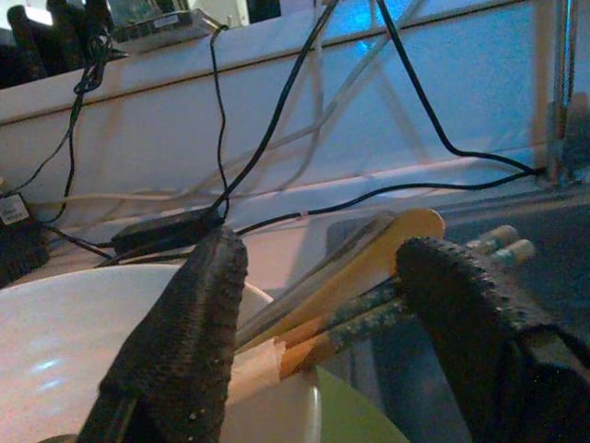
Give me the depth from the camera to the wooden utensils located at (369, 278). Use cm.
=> 11.7 centimeters
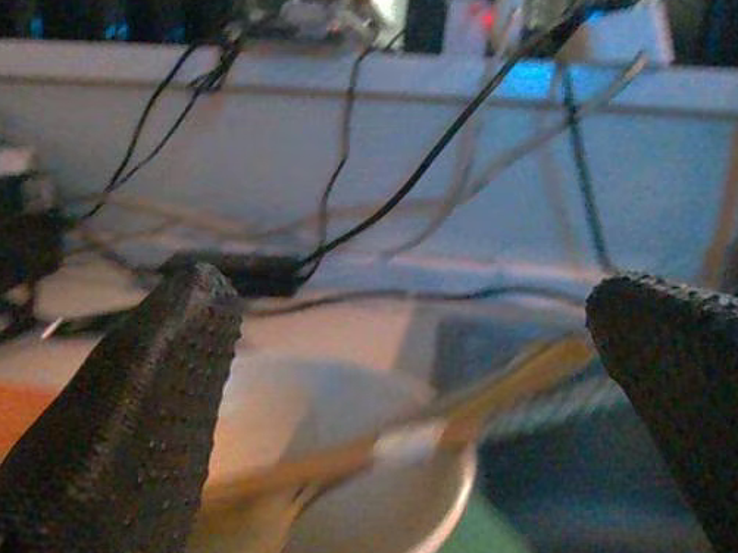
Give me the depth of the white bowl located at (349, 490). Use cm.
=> 22.3 centimeters
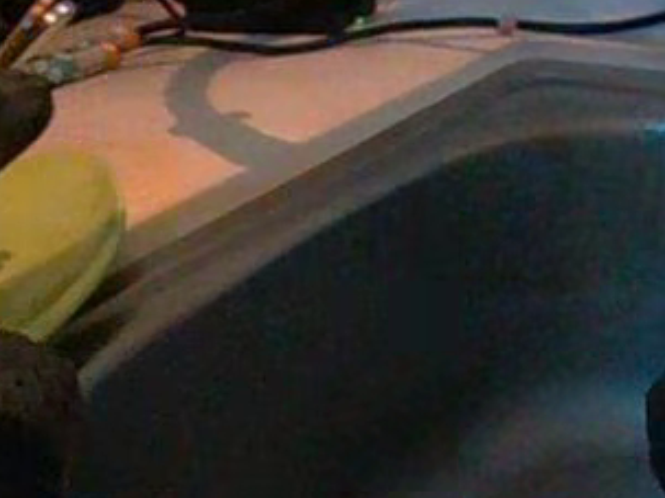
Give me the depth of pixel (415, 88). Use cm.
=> 45.9 centimeters
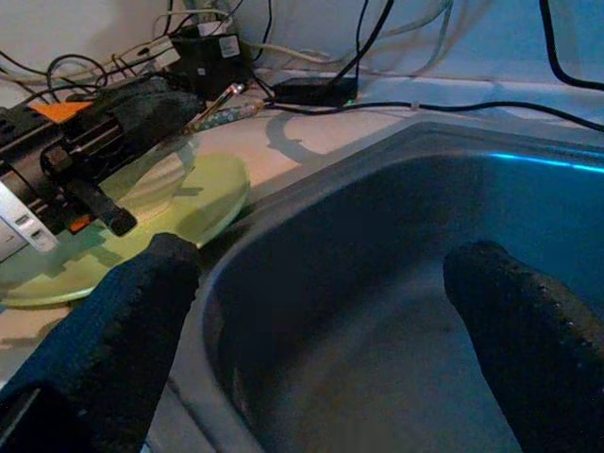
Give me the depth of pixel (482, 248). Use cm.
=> 9.4 centimeters
